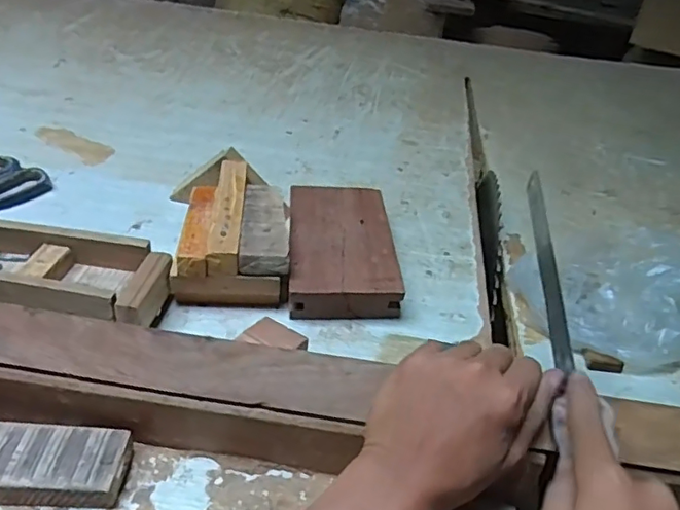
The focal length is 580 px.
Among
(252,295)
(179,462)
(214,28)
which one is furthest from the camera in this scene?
(214,28)

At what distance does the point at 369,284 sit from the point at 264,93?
486 millimetres

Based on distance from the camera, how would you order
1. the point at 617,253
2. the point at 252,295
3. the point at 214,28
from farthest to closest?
the point at 214,28 > the point at 617,253 > the point at 252,295

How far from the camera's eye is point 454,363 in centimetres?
31.7

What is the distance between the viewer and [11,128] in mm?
689

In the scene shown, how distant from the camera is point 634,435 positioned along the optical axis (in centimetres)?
33.1

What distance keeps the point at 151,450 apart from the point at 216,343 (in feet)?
0.287

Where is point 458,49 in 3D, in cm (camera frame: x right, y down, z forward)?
(22.2, -38.6, 109.8)

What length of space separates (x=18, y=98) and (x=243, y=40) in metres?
0.425

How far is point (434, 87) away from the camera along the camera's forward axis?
93.2 cm

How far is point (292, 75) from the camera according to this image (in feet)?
3.050

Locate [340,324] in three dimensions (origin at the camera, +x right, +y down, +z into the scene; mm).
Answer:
(0, 57, 477)

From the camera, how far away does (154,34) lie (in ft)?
3.327

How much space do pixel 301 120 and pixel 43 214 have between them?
1.184ft

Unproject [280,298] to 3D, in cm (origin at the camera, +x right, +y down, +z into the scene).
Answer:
(-5.0, 3.6, 48.5)

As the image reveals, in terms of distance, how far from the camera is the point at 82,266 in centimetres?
47.0

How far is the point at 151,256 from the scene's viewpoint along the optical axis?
0.459 meters

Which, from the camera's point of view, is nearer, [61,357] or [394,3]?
[61,357]

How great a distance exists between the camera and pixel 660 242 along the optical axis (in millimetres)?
550

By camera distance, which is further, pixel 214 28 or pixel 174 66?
pixel 214 28

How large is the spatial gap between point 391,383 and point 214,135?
0.495 m

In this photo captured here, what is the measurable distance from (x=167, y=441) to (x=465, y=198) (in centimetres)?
42.2

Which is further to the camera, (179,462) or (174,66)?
(174,66)
